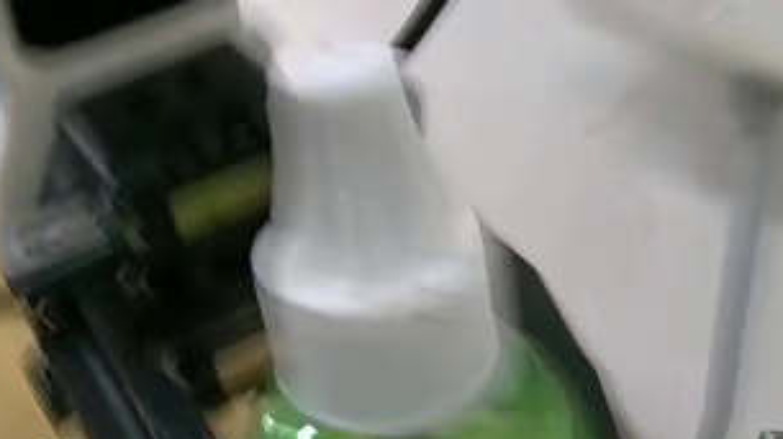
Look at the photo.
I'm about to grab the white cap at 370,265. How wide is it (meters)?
Approx. 0.029 meters.

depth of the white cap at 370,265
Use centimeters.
Approx. 11.8 centimeters.

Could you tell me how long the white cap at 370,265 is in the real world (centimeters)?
Approx. 4.8 centimeters.

